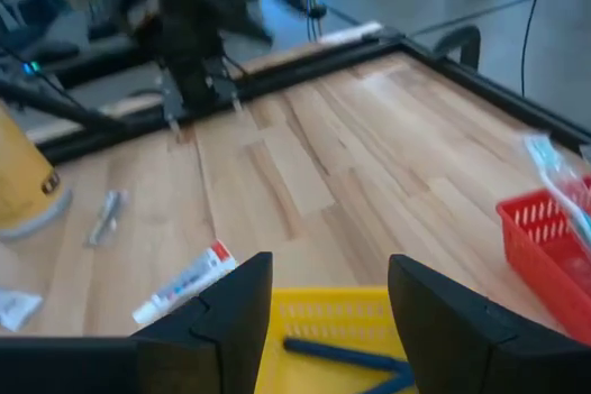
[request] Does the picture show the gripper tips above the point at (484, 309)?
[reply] Yes.
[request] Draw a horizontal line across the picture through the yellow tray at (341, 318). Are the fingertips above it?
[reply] Yes.
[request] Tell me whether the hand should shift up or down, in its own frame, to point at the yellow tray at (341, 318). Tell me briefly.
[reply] Move the gripper down.
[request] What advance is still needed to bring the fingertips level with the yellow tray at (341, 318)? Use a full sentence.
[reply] Depth-wise, along the approach, the yellow tray at (341, 318) lies in front of the fingers by 12.1 cm.
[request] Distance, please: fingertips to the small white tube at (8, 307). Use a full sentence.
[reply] The straight-line distance between the gripper tips and the small white tube at (8, 307) is 41.2 cm.
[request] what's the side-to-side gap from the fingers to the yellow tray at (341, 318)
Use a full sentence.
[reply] In the left-right direction, the yellow tray at (341, 318) is displaced from the claw by 1.6 cm to the right.
